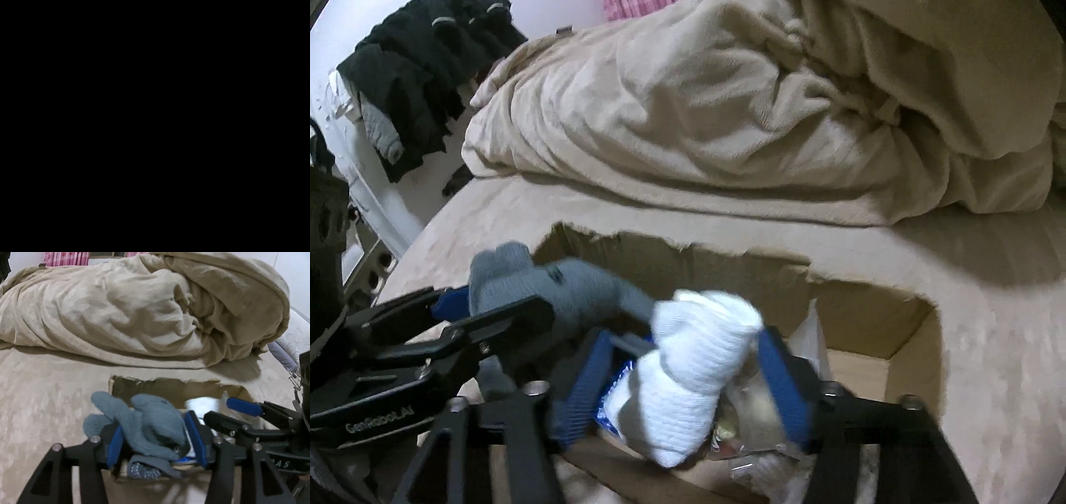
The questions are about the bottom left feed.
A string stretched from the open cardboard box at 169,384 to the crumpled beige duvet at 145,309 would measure 14.6 cm.
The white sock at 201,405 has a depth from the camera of 19.0 cm.
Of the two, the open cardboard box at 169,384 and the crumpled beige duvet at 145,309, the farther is the crumpled beige duvet.
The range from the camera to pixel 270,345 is 81.7 cm.
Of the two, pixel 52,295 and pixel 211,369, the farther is pixel 211,369.
